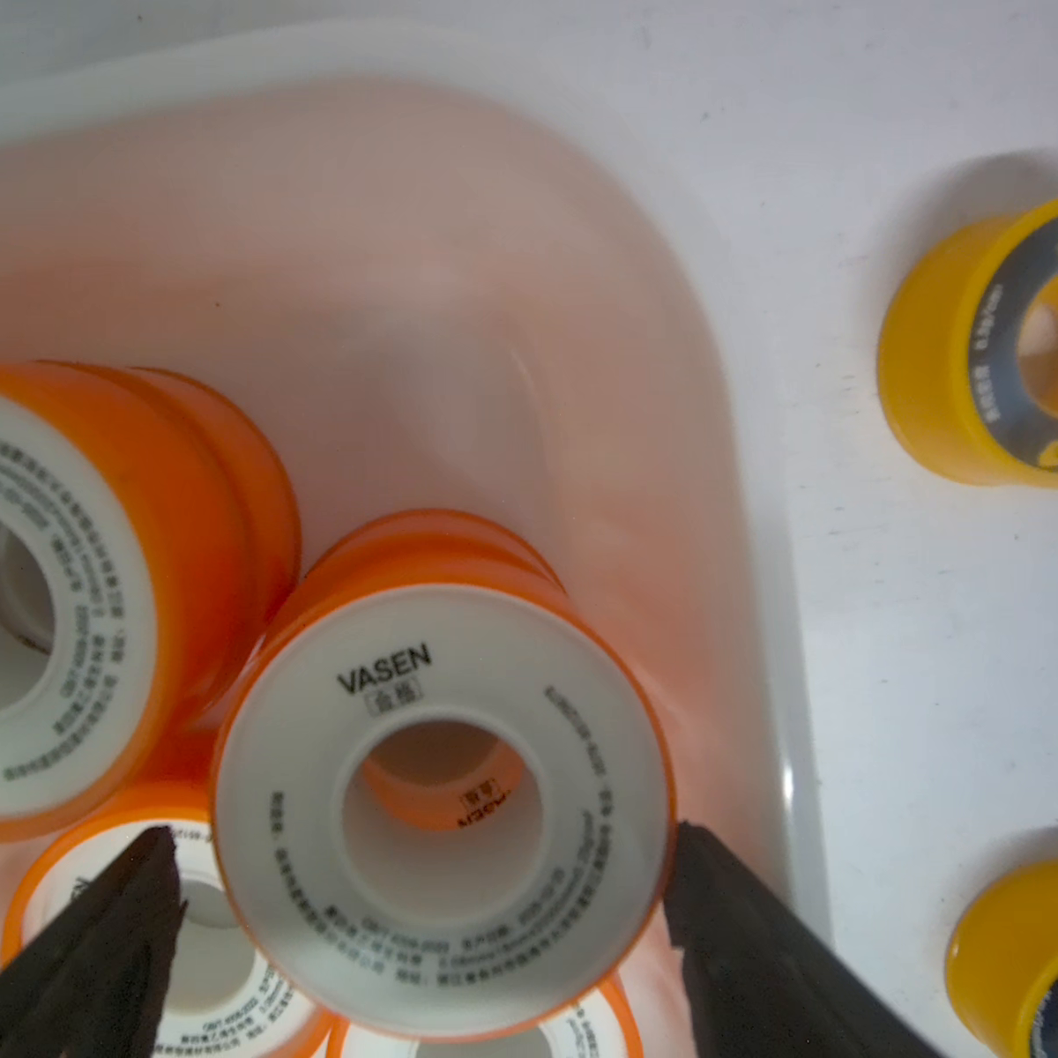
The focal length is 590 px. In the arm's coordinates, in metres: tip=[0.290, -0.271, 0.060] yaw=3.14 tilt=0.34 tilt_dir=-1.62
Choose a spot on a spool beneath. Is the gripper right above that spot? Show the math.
Spool beneath: at (244, 988)
Going straight down, the gripper lands at: (437, 712)
Gap right in the picture ≈ -0.042 m
Gap up in the picture ≈ -0.047 m
Picture right, in the arm's axes = (cos(yaw), sin(yaw)) = (cos(3.14), sin(3.14)) = (-1.000, 0.002)
Picture up, in the arm's axes = (-sin(yaw), cos(yaw)) = (-0.002, -1.000)
Move = gap right * picture right + gap up * picture up = -0.042 * (-1.000, 0.002) + (-0.047) * (-0.002, -1.000) = (0.042, 0.047) m
Target = tip + move = (0.290, -0.271) + (0.042, 0.047) = (0.332, -0.224) m
Distance to move = sqrt(0.042^2 + 0.047^2) = 0.063 m
Lined up (within 0.02 m)? 0.063 >= 0.02, so no
